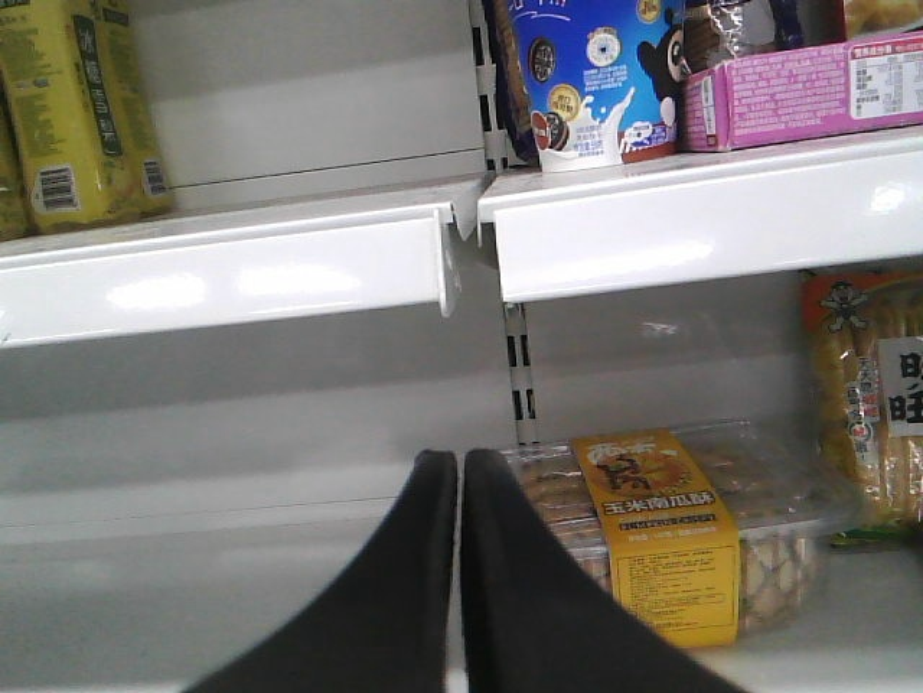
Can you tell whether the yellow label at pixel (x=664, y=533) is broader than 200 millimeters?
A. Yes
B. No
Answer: B
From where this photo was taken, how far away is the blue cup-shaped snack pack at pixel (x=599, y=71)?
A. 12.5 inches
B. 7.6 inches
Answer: A
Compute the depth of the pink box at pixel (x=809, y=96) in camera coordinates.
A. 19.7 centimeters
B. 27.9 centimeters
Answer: B
